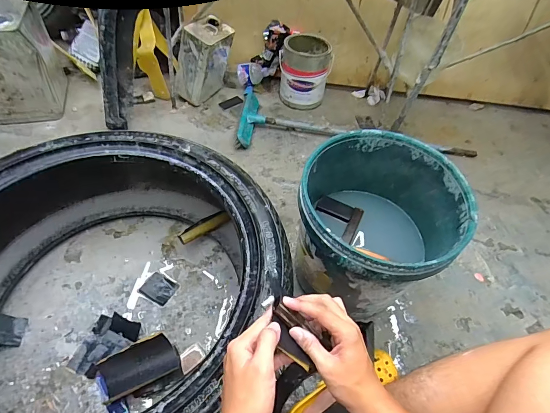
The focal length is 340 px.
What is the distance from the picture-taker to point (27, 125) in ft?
3.646

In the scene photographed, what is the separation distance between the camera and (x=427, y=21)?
107.5cm

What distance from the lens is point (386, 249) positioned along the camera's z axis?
80.4 centimetres

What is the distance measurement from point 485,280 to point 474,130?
0.614 meters

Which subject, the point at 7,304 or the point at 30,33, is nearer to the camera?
the point at 7,304

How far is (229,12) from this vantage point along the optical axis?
1157 millimetres

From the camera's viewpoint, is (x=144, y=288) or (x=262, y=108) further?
(x=262, y=108)

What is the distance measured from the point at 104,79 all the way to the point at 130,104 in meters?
0.101

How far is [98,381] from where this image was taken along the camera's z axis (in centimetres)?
67.2

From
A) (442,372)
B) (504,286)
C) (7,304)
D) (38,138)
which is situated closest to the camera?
(442,372)

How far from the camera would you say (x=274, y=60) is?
1258mm

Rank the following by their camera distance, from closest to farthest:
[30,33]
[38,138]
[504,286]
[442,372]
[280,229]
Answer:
1. [442,372]
2. [280,229]
3. [504,286]
4. [30,33]
5. [38,138]

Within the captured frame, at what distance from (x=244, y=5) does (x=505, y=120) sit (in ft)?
3.506

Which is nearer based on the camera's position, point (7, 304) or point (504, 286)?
point (7, 304)

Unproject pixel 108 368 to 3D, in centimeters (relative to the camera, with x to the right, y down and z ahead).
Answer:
(-32.4, 31.6, 66.8)

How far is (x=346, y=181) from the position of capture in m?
0.801

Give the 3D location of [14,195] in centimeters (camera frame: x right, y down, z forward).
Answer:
(-59.7, -2.6, 78.4)

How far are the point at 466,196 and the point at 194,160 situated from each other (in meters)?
0.536

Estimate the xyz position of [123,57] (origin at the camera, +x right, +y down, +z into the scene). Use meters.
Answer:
(-0.442, -0.435, 1.004)

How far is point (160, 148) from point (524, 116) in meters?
1.378

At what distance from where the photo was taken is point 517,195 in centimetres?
109.0

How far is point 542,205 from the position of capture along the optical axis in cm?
107.1

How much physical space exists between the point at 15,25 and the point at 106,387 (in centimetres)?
96.0
